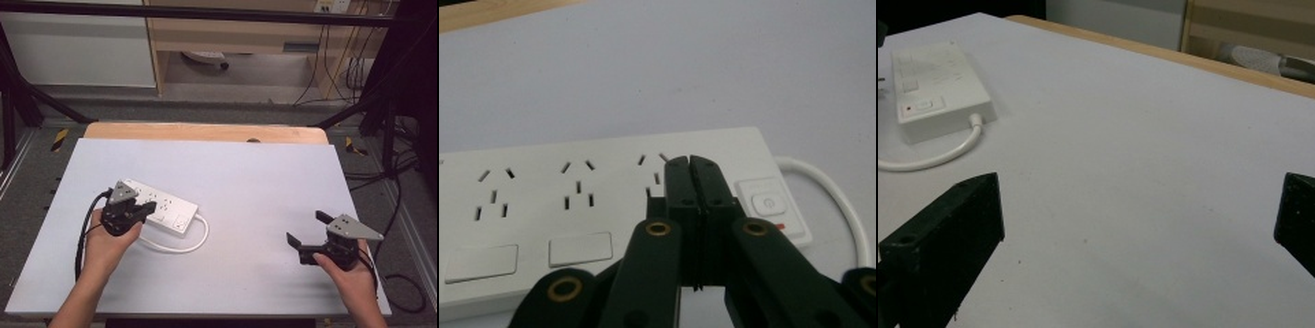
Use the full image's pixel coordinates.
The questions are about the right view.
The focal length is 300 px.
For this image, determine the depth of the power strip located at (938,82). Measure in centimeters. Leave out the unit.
34.0
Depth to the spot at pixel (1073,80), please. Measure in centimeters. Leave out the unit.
39.0
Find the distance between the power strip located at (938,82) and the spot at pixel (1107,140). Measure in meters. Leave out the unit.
0.205
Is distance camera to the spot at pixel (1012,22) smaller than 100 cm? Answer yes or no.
Yes.
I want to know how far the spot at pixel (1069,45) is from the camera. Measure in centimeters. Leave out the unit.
48.8
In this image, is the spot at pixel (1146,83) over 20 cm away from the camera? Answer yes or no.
Yes.
